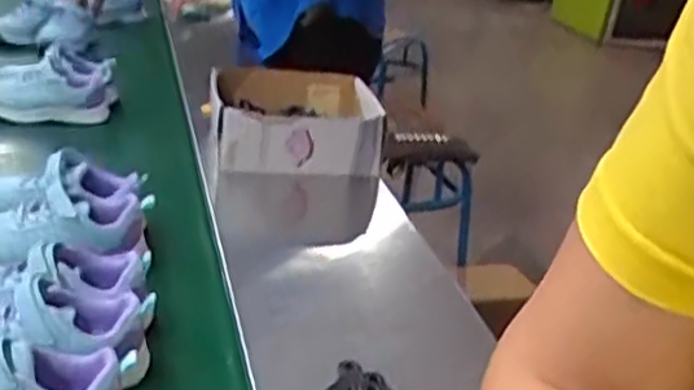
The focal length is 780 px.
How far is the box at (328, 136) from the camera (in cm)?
113.2
